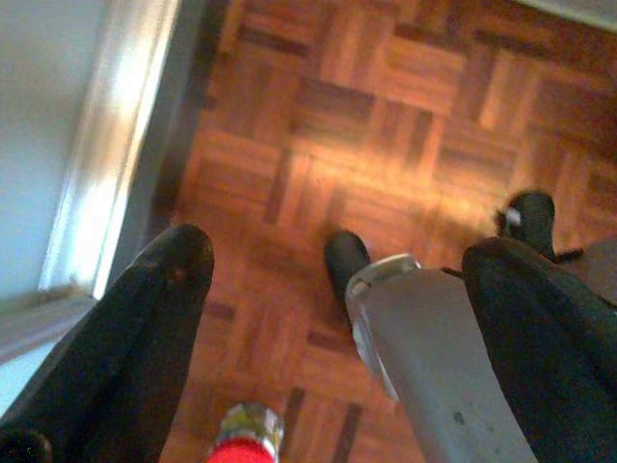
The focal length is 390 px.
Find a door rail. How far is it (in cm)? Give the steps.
Location: (97, 183)
Edges: (77, 135), (139, 151)
Apparent size = sqrt((139 - 77)^2 + (151 - 135)^2) = 64 px
Real size ≈ 8.0 cm
Depth = focal length * real size / apparent size = 390 * 8.0 / 64 = 48.8 cm
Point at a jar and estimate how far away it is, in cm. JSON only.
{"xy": [241, 440], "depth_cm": 53.4}
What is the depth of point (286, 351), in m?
0.636
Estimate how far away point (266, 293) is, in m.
0.638
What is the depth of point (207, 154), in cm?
62.9
